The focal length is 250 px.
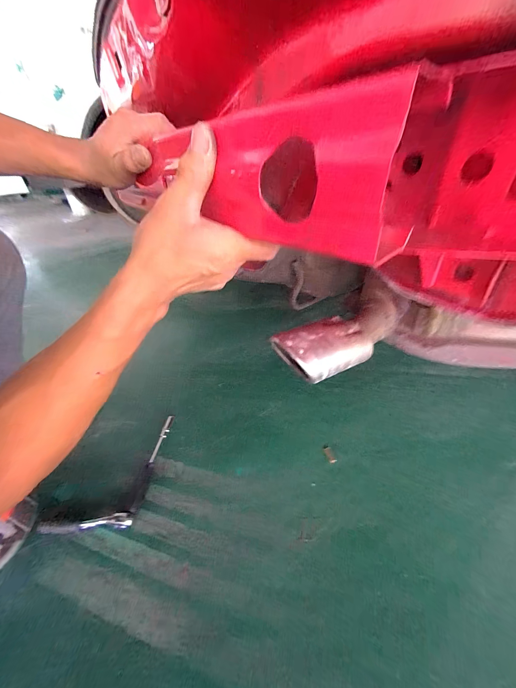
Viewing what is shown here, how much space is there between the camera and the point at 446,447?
0.47m

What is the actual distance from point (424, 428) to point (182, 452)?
48.6 centimetres

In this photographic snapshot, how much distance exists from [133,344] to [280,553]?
0.36 metres

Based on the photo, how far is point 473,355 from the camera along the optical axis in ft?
1.06

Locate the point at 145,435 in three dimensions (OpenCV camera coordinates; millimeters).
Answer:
(-244, 197, 547)

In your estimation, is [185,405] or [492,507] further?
[185,405]

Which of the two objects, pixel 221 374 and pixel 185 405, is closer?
pixel 185 405

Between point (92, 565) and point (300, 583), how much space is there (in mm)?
301

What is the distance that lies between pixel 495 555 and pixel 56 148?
78.3cm

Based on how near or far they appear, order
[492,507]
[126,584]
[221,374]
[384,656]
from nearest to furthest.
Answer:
[384,656] → [126,584] → [492,507] → [221,374]

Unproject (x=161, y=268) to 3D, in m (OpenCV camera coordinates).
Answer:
(-0.080, -0.063, 0.209)

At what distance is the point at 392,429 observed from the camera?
511mm

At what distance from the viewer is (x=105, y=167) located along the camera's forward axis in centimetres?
30.4

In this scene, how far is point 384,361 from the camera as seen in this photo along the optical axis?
678 millimetres

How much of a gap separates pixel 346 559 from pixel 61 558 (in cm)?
42.0

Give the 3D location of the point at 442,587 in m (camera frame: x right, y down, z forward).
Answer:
(0.237, 0.313, 0.326)

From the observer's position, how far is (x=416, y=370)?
64.6 centimetres

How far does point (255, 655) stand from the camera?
0.29 meters

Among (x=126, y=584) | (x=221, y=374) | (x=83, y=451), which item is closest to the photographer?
(x=126, y=584)

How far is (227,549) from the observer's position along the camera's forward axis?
372 mm

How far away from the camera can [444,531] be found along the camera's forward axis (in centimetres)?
37.4

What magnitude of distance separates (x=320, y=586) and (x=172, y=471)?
291 millimetres

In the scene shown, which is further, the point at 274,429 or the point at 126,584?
the point at 274,429
